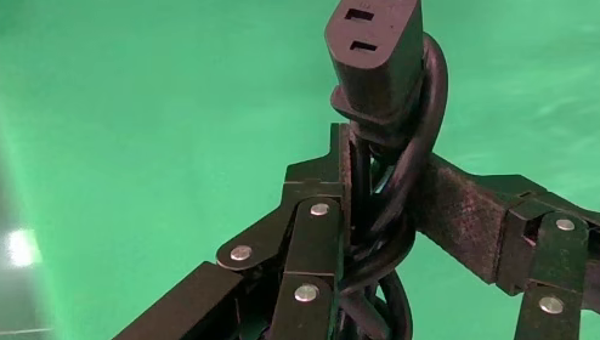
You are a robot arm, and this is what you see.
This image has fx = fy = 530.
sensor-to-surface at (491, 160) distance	286 mm
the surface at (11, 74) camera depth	354 mm
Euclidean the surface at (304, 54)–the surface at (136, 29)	106 mm
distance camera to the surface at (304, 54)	298 mm
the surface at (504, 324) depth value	308 mm
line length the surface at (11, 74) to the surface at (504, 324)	348 mm
